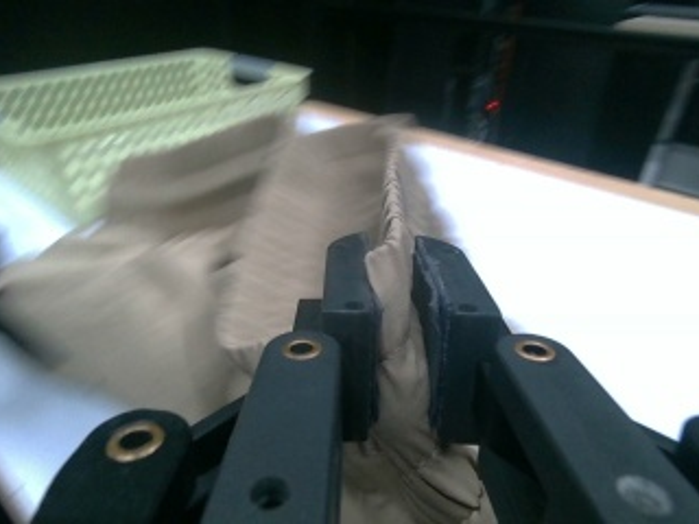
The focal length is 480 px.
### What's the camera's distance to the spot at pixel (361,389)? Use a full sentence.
The z-distance from the camera to the spot at pixel (361,389) is 7.9 centimetres.

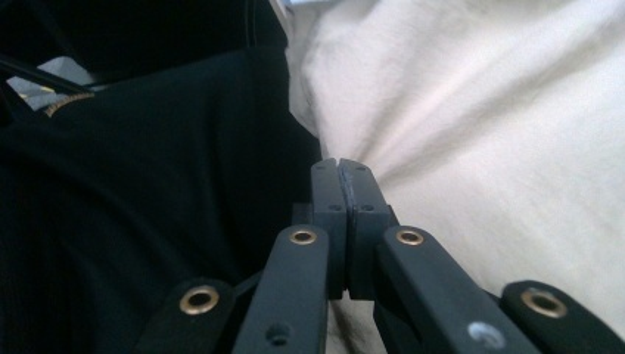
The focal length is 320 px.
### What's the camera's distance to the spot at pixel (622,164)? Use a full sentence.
The z-distance from the camera to the spot at pixel (622,164) is 12.7 centimetres.

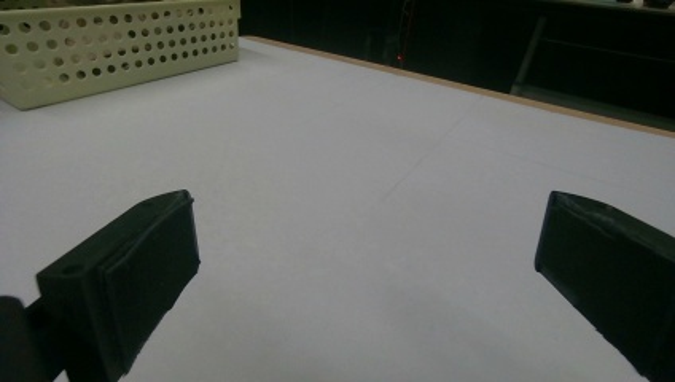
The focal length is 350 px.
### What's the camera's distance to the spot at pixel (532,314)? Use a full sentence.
The z-distance from the camera to the spot at pixel (532,314) is 16.9 centimetres.

